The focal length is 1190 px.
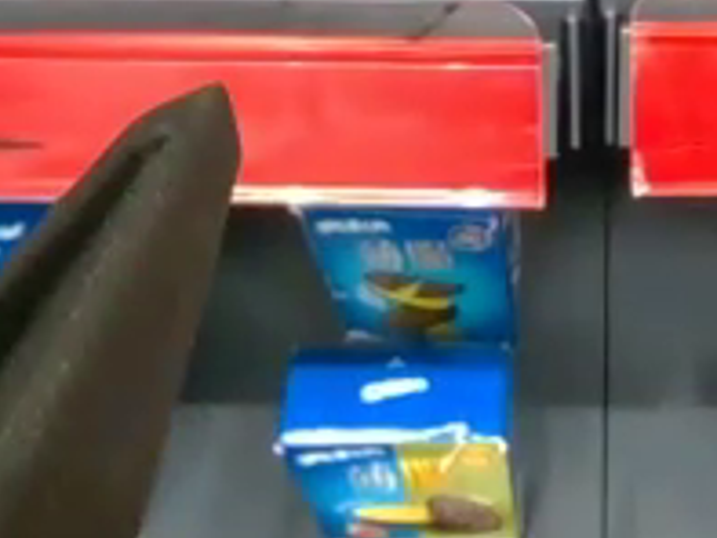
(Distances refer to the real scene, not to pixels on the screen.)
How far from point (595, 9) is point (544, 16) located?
1.2cm

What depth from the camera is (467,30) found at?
0.250 meters

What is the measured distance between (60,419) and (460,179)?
18.2cm

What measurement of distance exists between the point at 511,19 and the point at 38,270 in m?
0.165

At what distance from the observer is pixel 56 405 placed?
0.091 meters

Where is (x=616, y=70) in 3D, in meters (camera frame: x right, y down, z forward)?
(0.055, -0.042, 0.248)

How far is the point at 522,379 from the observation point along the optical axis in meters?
0.620

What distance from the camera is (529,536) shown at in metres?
0.577

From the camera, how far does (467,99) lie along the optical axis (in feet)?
0.833

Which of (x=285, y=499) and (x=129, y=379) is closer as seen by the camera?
(x=129, y=379)

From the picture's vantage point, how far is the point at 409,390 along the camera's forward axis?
1.640 feet

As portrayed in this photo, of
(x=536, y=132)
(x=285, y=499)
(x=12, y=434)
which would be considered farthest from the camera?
(x=285, y=499)

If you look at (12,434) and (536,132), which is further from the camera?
(536,132)

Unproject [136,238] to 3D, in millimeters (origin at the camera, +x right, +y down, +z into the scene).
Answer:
(-18, -3, 104)

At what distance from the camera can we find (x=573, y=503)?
0.582 m

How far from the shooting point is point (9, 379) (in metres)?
0.094

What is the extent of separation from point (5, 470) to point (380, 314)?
515 millimetres

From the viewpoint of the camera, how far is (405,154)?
0.264m

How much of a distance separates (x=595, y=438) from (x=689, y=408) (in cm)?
5.0

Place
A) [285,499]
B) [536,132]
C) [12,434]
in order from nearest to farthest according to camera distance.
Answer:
1. [12,434]
2. [536,132]
3. [285,499]

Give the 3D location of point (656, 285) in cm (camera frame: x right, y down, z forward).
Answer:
(16.1, 1.0, 63.1)

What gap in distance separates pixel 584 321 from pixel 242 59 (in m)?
0.403
